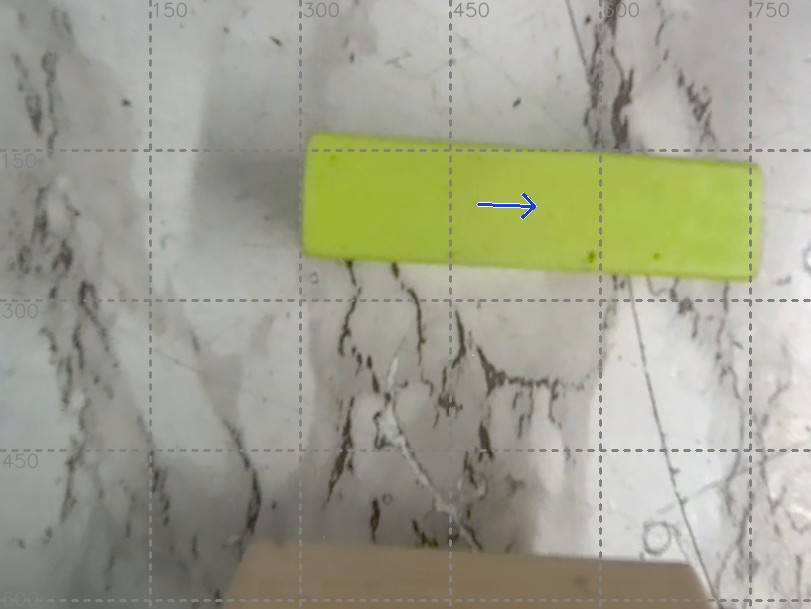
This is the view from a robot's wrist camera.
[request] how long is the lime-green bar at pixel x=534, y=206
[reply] 6.0 centimetres
